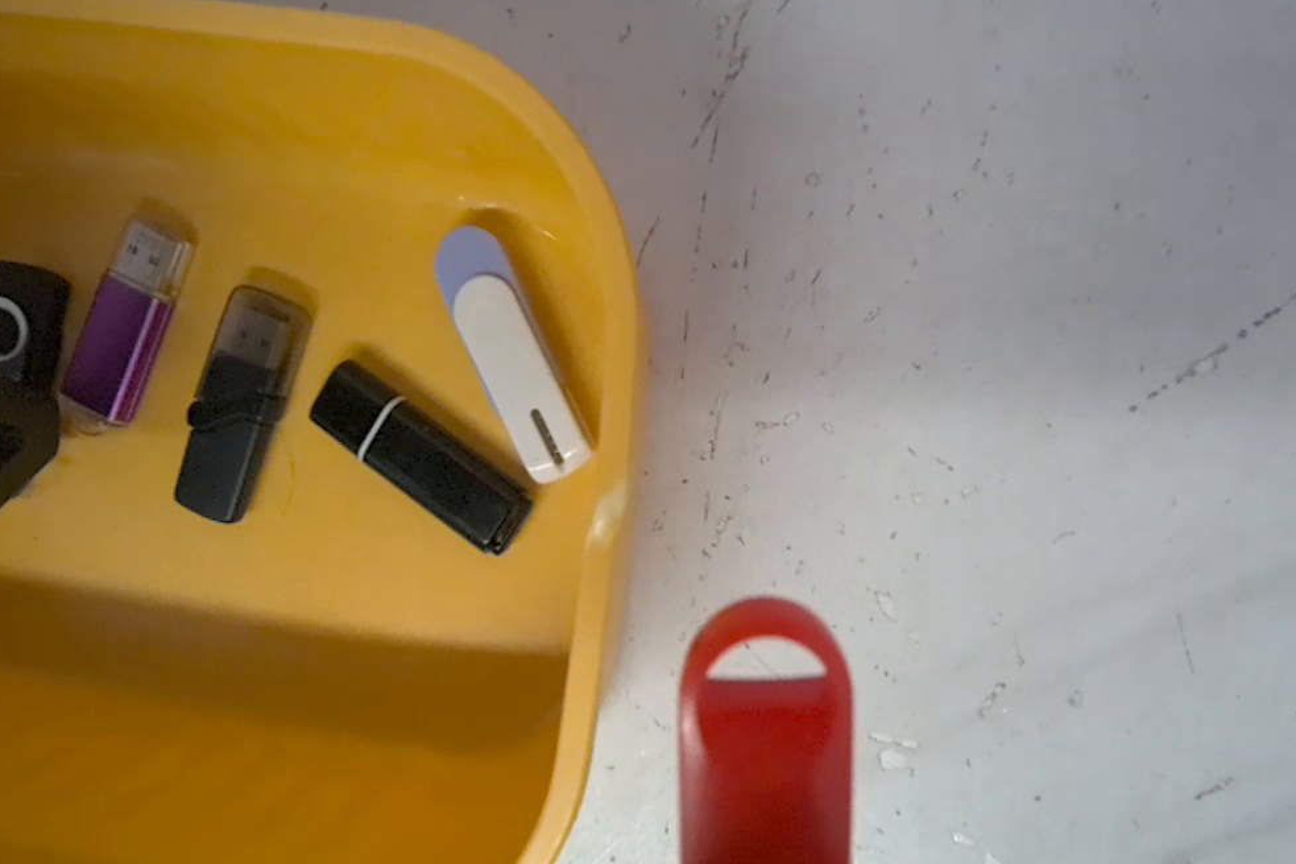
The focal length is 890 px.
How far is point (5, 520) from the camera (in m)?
0.238
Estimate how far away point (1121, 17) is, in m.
0.205
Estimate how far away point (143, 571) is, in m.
0.234
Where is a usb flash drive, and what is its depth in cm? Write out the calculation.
Location: (239, 399)
Edge pixels: (197, 513), (277, 297)
Apparent size = √((277 − 197)² + (513 − 297)²) = 230 px
Physical size ≈ 5.5 cm
Depth = focal length × physical size / apparent size = 890 × 5.5 / 230 = 21.3 cm
